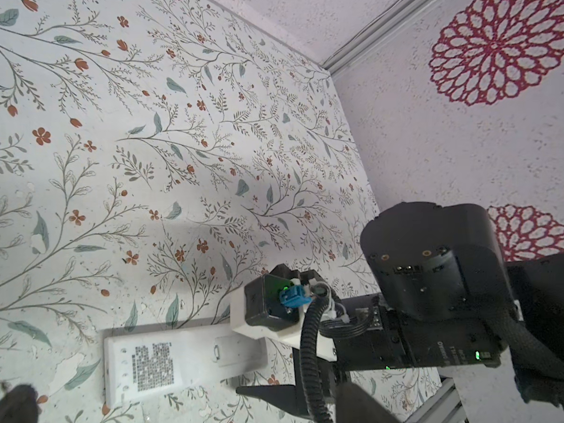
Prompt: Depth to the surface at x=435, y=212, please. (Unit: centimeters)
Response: Roughly 23.8cm.

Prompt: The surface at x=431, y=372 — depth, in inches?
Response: Looks like 28.1in.

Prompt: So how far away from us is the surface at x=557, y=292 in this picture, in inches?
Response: It's 10.0in away.

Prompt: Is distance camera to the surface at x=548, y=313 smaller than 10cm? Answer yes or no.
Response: no

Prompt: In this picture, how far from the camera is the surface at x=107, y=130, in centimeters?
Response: 30.4cm, roughly.

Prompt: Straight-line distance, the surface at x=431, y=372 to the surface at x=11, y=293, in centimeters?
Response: ~74.5cm

